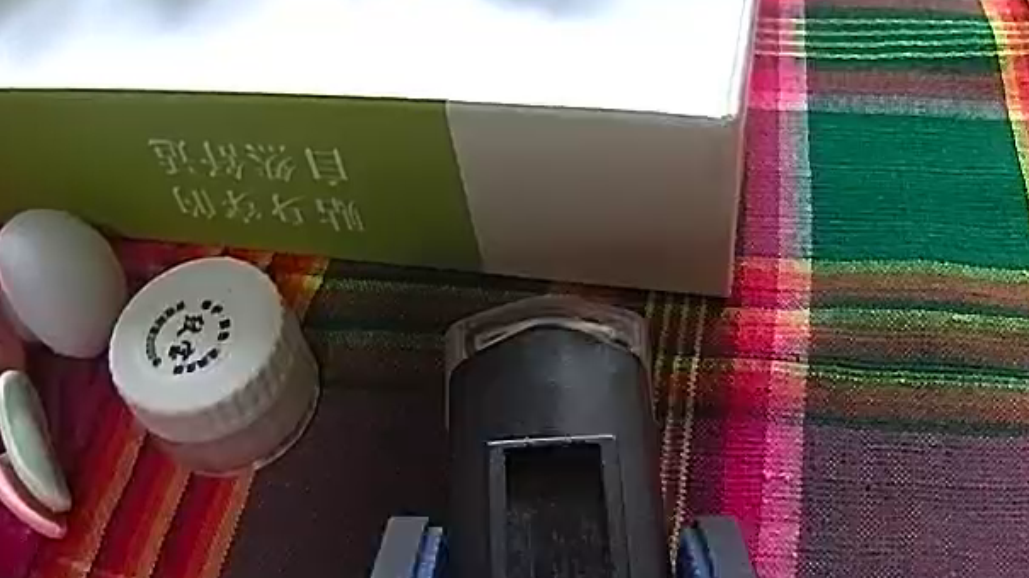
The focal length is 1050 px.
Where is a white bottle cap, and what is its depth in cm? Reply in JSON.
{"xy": [213, 364], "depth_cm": 13.6}
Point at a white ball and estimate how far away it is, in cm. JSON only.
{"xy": [62, 279], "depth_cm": 14.7}
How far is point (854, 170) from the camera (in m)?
0.169
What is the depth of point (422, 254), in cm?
16.1
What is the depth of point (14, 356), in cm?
14.5
